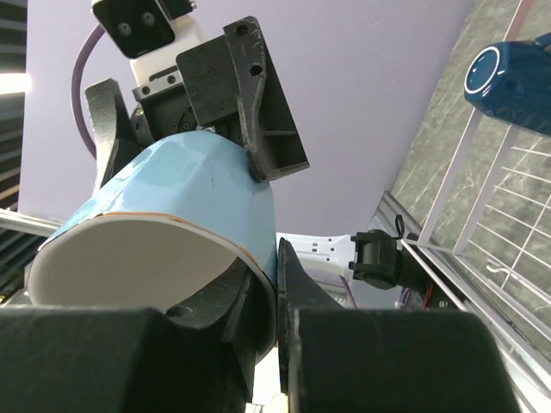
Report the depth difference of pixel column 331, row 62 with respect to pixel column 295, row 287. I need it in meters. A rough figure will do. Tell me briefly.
by 0.63 m
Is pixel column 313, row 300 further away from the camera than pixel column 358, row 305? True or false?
False.
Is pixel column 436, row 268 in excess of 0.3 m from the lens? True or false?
True.
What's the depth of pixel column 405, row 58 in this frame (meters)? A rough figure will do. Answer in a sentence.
Its depth is about 0.73 m.
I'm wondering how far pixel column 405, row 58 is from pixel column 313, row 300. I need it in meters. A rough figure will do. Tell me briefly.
roughly 0.77 m
